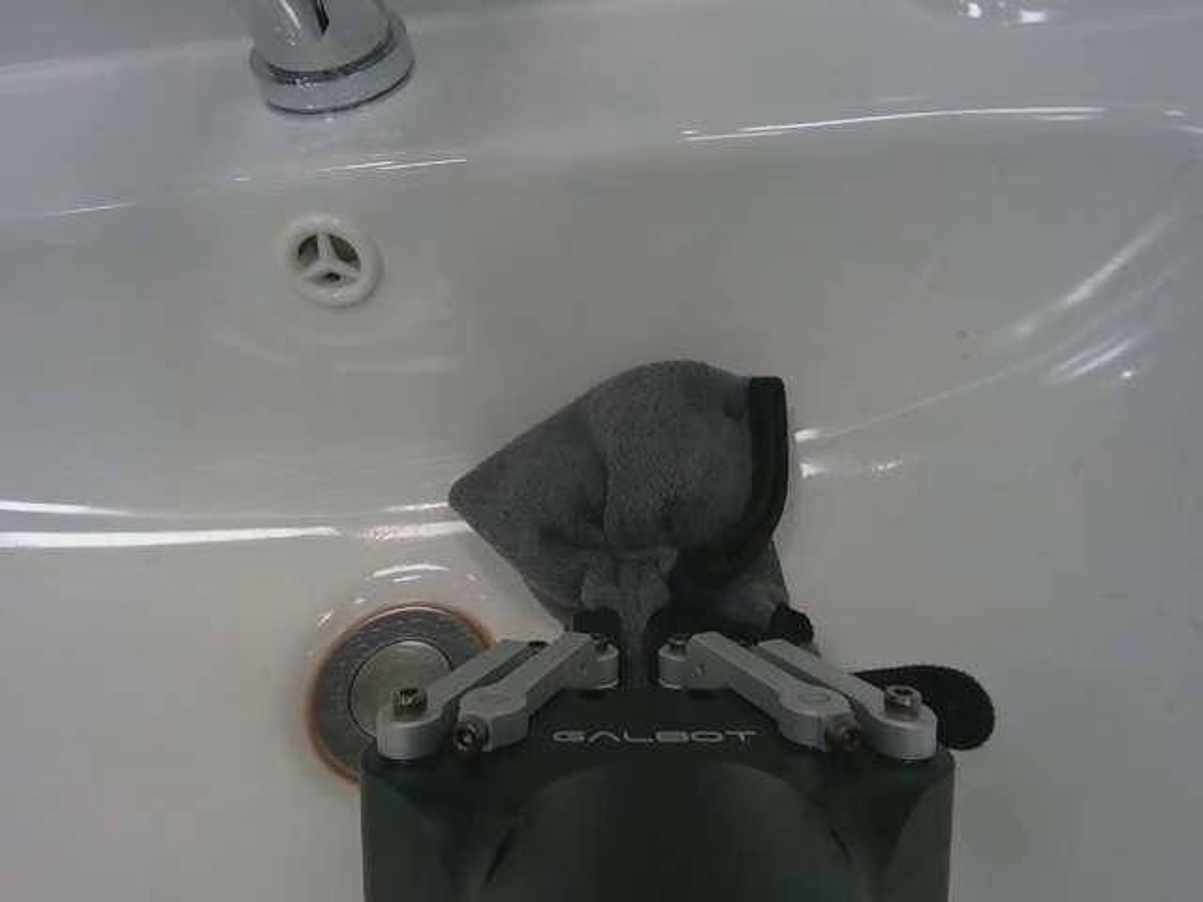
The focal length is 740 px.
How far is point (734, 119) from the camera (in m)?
0.218
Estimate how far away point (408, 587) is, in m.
0.276
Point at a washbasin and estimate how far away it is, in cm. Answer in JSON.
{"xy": [916, 211], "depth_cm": 22.3}
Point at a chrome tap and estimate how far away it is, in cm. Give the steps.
Location: (328, 55)
Edge pixels: (250, 56), (412, 56)
Size in pixels = 412 - 250 = 162 px
True size ≈ 5.2 cm
Distance = focal length × true size / size in pixels = 740 × 5.2 / 162 = 23.8 cm
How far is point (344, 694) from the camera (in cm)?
26.3
